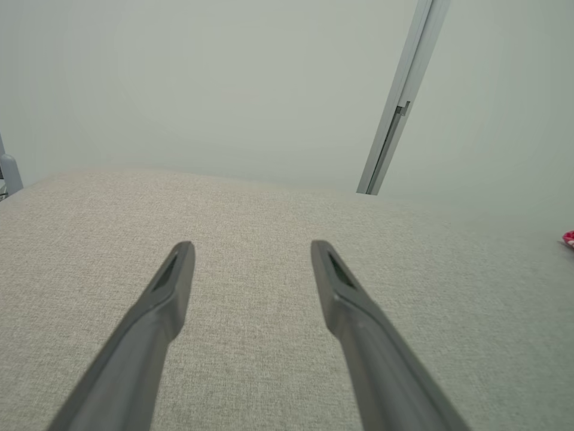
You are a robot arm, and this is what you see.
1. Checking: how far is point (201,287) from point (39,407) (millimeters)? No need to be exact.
128mm
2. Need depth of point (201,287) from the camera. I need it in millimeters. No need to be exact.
250mm
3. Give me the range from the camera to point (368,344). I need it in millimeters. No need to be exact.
68mm
